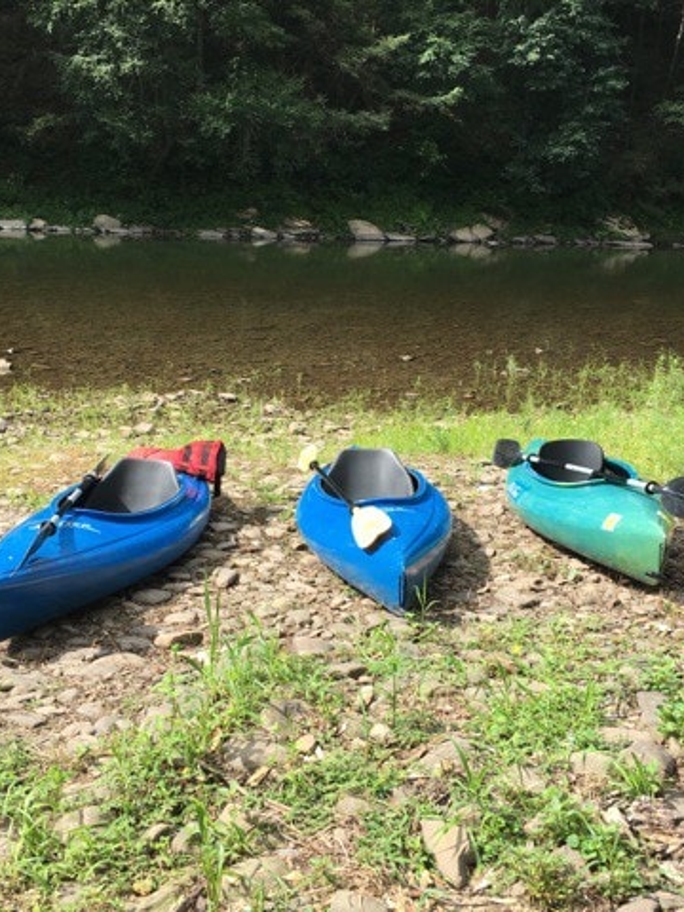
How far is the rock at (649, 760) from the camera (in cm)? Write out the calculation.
Edge pixels: (628, 745), (674, 775)
Physical size ~ 25.0 cm
Size in the image = sqrt((674 - 628)**2 + (775 - 745)**2) = 55 px
Focal length ~ 810 px
Depth = focal length * physical size / size in the image = 810 * 25.0 / 55 = 368.2 cm
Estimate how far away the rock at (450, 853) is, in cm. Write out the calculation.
Edge pixels: (435, 818), (459, 888)
Physical size ~ 29.2 cm
Size in the image = sqrt((459 - 435)**2 + (888 - 818)**2) = 74 px
Depth = focal length * physical size / size in the image = 810 * 29.2 / 74 = 319.6 cm
